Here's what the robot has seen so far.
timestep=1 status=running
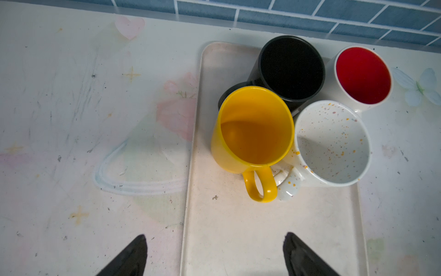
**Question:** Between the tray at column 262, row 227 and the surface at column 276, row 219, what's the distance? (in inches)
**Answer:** 1.0 inches.

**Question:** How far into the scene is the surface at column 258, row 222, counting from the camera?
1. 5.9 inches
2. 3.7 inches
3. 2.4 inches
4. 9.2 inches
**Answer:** 4. 9.2 inches

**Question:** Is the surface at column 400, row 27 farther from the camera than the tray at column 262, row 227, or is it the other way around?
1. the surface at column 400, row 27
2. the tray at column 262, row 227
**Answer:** 1. the surface at column 400, row 27

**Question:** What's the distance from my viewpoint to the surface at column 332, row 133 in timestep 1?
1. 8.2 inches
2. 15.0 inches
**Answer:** 1. 8.2 inches

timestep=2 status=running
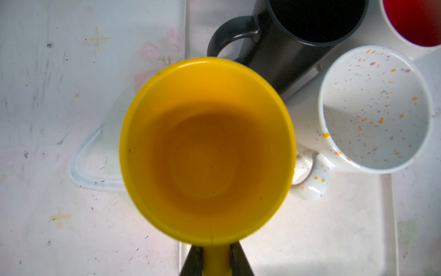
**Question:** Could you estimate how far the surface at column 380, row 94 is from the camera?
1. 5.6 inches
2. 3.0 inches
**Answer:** 1. 5.6 inches

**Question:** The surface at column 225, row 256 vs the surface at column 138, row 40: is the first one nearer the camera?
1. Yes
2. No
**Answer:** 1. Yes

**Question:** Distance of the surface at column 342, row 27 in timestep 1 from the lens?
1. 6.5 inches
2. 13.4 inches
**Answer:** 2. 13.4 inches

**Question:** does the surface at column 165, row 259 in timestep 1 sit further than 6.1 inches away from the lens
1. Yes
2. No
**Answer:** 1. Yes

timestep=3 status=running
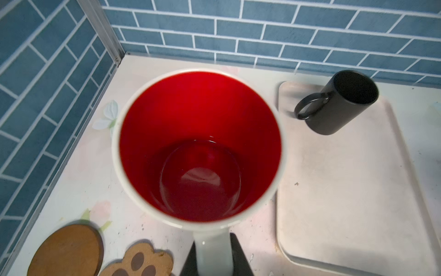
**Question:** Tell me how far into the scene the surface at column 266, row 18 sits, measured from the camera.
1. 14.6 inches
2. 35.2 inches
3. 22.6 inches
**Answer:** 1. 14.6 inches

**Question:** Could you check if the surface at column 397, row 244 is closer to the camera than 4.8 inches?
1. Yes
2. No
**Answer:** 2. No

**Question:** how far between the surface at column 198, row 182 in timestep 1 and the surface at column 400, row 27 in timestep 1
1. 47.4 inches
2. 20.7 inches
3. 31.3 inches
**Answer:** 2. 20.7 inches

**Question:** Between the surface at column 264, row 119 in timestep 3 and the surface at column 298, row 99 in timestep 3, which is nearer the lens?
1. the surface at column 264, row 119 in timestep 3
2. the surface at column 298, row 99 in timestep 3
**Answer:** 1. the surface at column 264, row 119 in timestep 3

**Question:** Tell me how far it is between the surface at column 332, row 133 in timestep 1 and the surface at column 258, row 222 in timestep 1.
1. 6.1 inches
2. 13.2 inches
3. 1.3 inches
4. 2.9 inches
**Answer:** 1. 6.1 inches

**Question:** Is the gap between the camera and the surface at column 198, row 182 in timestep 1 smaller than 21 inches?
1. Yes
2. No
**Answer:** 1. Yes

